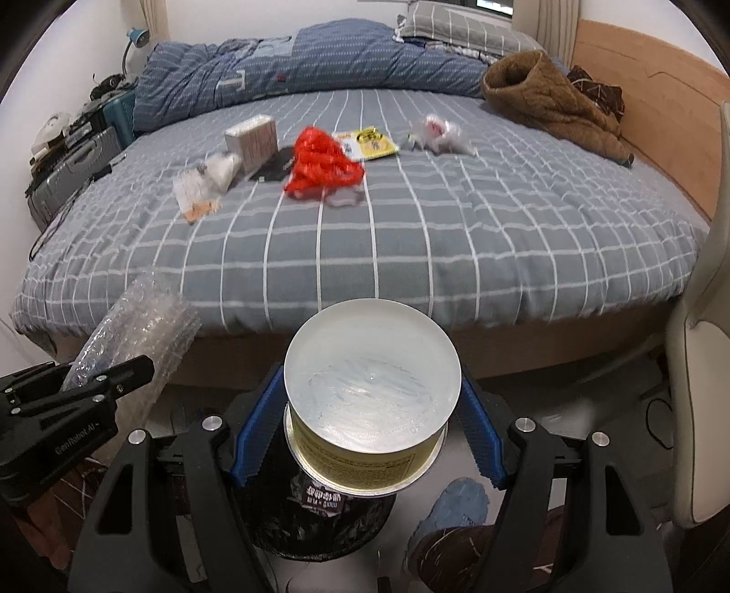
depth from camera for the crumpled red plastic bag at [321, 164]
Answer:
10.7 in.
Length of the straight line joining the folded blue quilt at [296, 61] and the small grey-white cardboard box at [253, 139]?
Answer:
27.7 in.
Now determine: the flat black card at [273, 171] or the orange scrap at [200, 210], which is farther from the camera?
Answer:
The flat black card.
Is it the black plastic bag at [319, 524] or the brown padded jacket at [552, 98] that's closer to the camera?
Answer:
The black plastic bag.
Find the depth of the small grey-white cardboard box at [253, 139].
Answer:
13.3 in.
What is the depth separation between the yellow printed packet at [369, 144] and the folded blue quilt at [296, 61], the farther of the two?
Answer:
12.4 in.
How far from the camera would you say pixel [513, 85] is?
Answer:
22.8 in.
What is the depth value of pixel [440, 305]?
Answer:
10.0 in.
